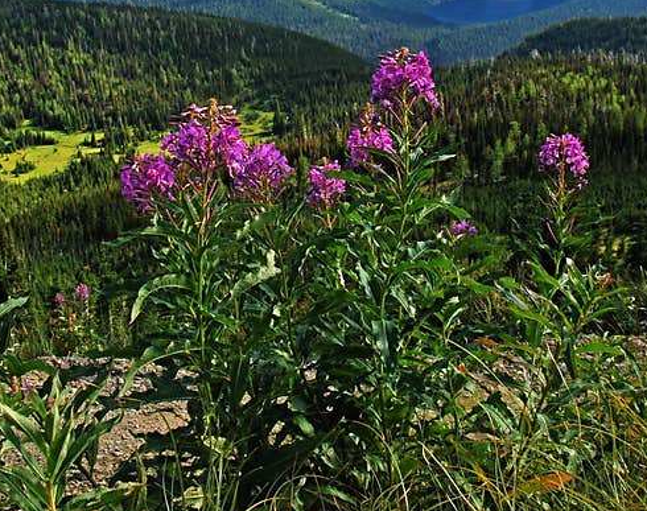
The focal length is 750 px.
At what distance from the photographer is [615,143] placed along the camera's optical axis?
53.4m

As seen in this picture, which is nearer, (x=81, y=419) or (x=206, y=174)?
(x=206, y=174)

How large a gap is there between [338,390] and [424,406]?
1.51ft

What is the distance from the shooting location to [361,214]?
4130 millimetres

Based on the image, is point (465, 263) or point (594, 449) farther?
point (465, 263)

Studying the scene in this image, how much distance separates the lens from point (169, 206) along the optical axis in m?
3.73

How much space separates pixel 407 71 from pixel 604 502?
254 centimetres

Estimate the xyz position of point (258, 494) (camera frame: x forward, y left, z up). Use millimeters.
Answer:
(4132, 360, -1268)

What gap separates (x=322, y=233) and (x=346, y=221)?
200 mm

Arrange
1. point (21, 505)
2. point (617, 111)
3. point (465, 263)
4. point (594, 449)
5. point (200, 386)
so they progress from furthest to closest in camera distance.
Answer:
point (617, 111) → point (465, 263) → point (594, 449) → point (200, 386) → point (21, 505)

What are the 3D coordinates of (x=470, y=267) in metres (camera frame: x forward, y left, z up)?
(4.49, -0.84, -0.06)

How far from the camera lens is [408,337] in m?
4.20

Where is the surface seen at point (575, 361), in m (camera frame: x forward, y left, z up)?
(4.75, -1.49, -0.62)

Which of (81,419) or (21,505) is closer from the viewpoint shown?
(21,505)

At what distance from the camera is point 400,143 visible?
426 centimetres

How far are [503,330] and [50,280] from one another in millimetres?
31509

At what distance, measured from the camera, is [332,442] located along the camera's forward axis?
4.17 m

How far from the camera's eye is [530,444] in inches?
166

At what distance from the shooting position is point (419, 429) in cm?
429

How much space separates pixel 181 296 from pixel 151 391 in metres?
0.49

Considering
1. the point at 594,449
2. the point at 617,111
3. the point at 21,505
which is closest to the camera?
the point at 21,505

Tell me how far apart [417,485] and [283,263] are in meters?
1.34

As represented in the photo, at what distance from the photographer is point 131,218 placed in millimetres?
54318
